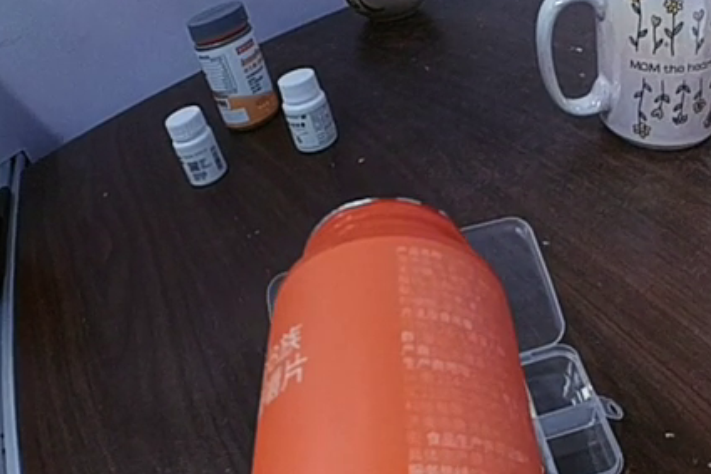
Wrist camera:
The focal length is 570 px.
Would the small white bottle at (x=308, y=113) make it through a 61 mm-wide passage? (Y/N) Y
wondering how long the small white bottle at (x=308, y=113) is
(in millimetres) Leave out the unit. 64
